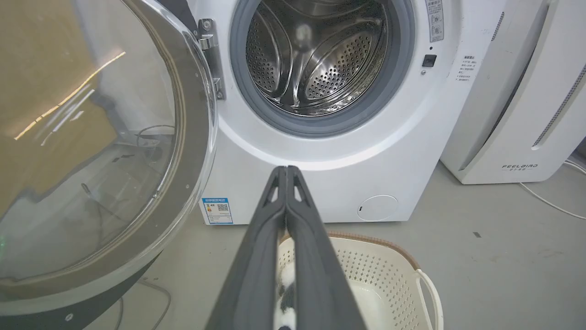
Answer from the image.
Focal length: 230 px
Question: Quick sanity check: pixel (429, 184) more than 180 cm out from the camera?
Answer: no

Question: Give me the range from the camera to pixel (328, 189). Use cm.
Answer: 58.1 cm.

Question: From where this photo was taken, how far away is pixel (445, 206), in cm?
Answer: Looks like 75.8 cm.

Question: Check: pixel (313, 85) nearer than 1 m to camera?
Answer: yes

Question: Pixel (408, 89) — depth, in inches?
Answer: That's 17.7 in.

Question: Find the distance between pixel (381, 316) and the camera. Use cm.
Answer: Somewhere near 48.1 cm.

